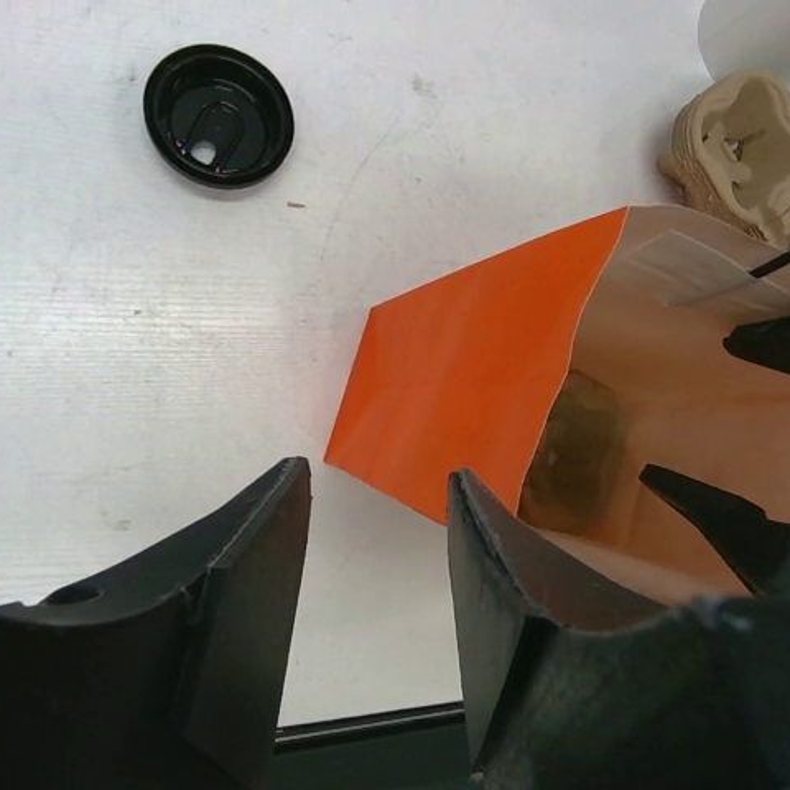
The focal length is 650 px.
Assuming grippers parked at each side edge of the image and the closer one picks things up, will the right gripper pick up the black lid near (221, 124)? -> No.
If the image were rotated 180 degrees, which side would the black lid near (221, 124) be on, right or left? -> Right.
